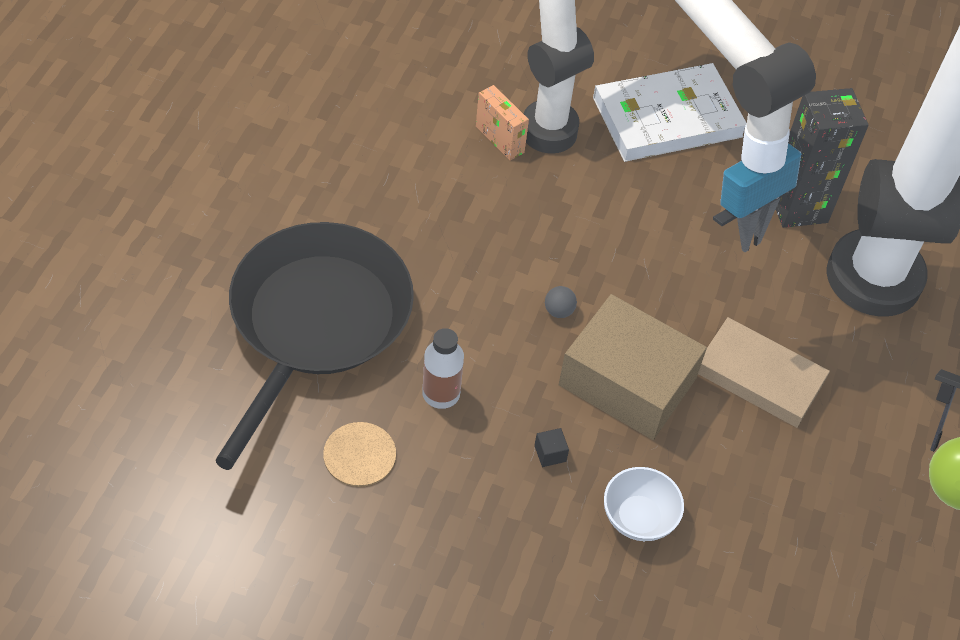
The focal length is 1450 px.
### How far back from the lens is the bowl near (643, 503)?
1.79 meters.

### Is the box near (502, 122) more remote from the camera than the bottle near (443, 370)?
Yes.

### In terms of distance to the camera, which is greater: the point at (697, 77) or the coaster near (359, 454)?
The point at (697, 77).

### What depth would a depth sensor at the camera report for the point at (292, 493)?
1.77 meters.

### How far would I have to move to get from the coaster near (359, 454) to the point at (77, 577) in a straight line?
0.36 meters.

